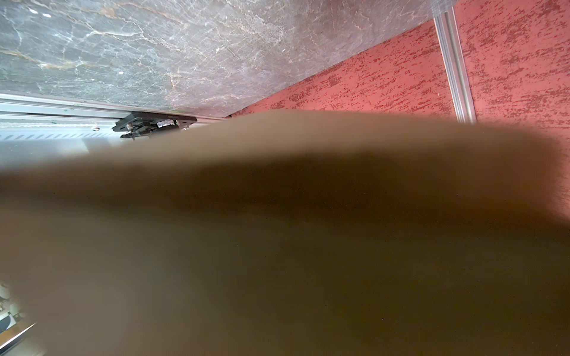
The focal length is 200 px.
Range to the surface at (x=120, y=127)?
Roughly 39.1 centimetres.
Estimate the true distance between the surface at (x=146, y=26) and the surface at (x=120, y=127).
approx 26.8 centimetres
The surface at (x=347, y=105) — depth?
That's 69.5 centimetres.
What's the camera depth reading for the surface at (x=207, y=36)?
Around 25.1 centimetres.
